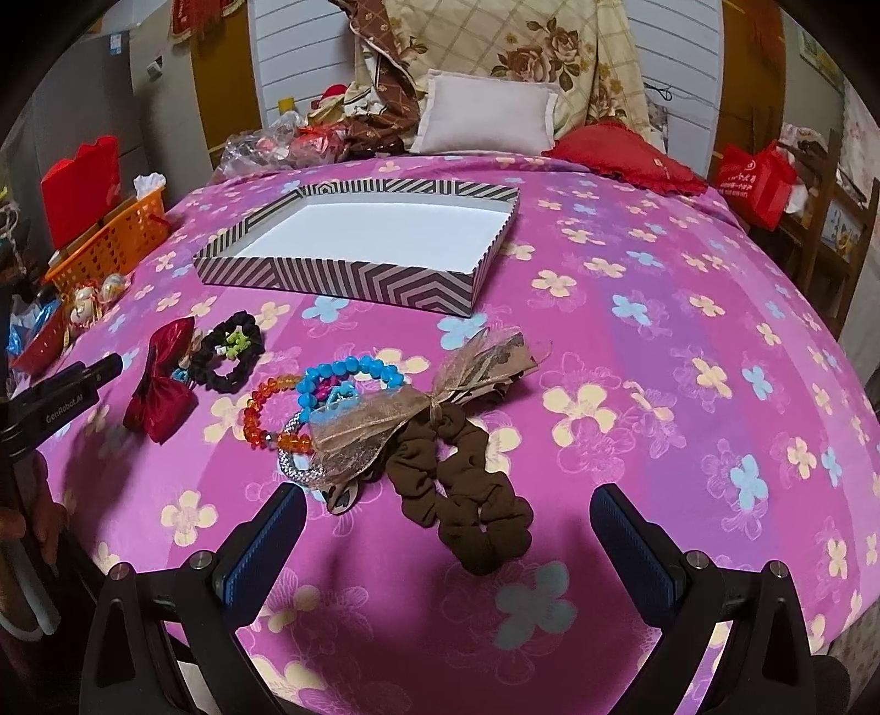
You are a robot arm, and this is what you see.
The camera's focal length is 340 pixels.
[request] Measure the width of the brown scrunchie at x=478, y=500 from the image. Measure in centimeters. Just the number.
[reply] 4
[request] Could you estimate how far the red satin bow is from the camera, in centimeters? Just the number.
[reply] 18
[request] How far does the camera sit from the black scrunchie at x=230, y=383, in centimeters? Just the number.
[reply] 20
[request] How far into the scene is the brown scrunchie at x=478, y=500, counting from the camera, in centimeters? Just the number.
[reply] 14
